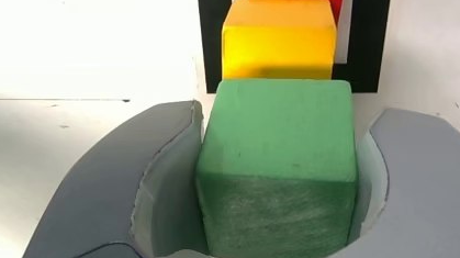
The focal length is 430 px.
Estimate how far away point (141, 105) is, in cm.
27.3
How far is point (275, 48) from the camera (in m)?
0.150
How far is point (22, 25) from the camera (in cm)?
25.6
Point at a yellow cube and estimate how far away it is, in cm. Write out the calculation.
Position in the image: (275, 37)
Opposite edges: (222, 37), (335, 37)
Size in pixels = 335 - 222 = 113 px
Real size ≈ 3.9 cm
Distance from the camera = focal length * real size / size in pixels = 430 * 3.9 / 113 = 14.8 cm
